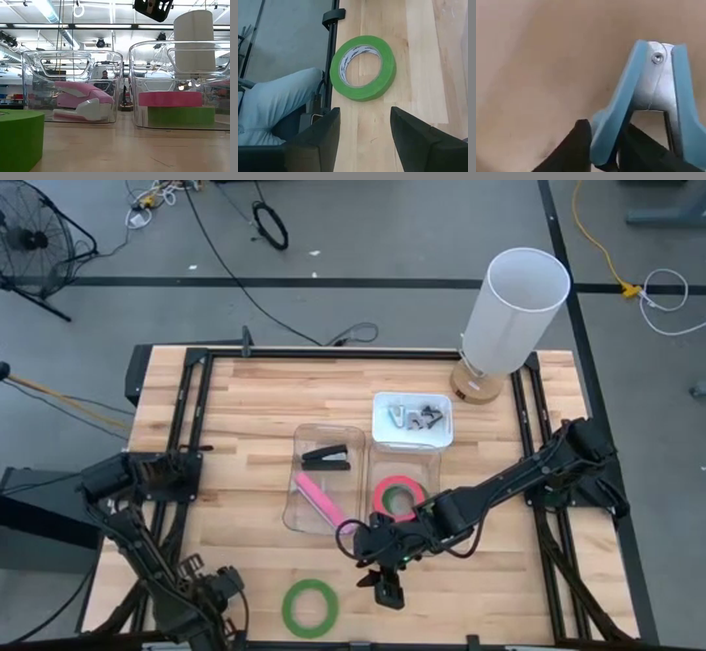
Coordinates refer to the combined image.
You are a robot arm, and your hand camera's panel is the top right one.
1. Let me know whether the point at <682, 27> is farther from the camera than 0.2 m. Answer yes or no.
No
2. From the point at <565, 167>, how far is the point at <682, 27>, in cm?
Approx. 7.5 cm
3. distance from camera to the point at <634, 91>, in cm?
Approx. 9.3 cm
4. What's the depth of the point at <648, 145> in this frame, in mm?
Approx. 79 mm
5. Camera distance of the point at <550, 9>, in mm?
Approx. 107 mm
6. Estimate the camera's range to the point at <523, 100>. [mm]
Approx. 126 mm
